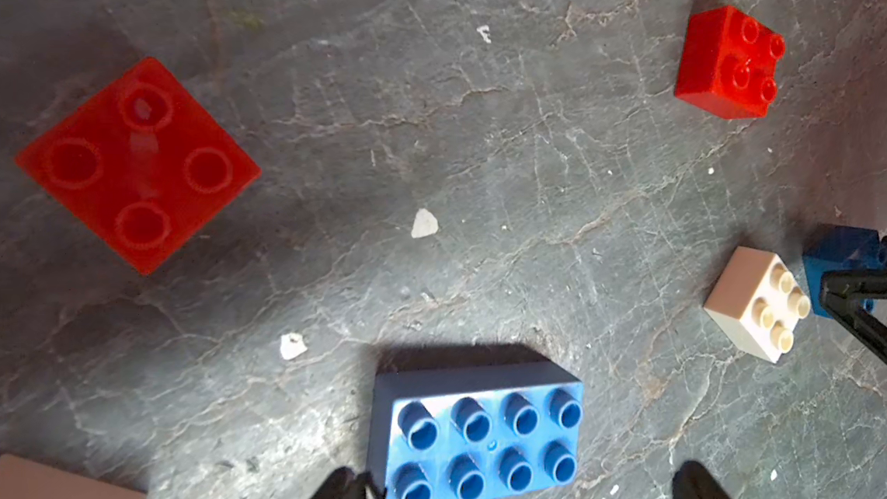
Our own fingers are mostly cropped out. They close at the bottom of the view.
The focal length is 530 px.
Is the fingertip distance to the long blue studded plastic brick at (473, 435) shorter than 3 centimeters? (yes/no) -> No
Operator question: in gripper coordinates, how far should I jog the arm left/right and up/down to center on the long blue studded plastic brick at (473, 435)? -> 1.3 centimeters left; 3.8 centimeters down
